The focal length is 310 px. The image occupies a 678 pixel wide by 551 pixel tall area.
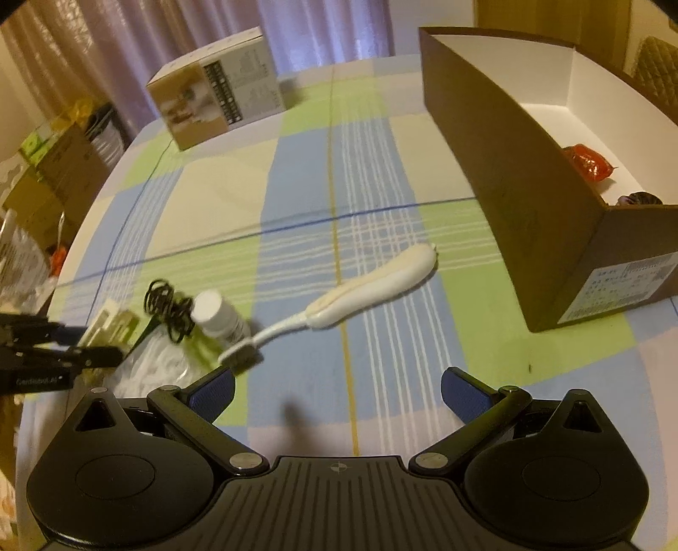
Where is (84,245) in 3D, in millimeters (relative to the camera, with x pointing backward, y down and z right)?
(-359, -72, -379)

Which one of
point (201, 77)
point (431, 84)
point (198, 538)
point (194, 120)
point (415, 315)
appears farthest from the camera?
point (194, 120)

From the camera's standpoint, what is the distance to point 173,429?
6.6cm

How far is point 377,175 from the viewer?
0.990 feet

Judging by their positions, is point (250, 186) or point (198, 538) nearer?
point (198, 538)

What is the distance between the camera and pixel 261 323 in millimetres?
236

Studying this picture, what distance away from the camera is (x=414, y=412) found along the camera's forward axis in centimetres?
18.0

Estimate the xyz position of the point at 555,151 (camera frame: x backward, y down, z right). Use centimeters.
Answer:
(-11.7, -7.0, 10.6)

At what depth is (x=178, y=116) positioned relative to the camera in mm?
375

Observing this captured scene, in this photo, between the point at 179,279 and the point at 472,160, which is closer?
the point at 472,160

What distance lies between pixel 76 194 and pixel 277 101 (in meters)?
0.979

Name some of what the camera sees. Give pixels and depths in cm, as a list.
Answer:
- padded handle (373, 288): 22.0 cm
- clip (110, 324): 22.9 cm
- printed carton (211, 88): 35.9 cm

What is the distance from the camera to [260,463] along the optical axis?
5.6cm

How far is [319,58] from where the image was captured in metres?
1.158

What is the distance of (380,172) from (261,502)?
309 mm

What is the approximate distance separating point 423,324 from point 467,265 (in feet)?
0.201

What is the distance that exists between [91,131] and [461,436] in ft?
5.191

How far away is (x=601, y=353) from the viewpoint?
0.546ft
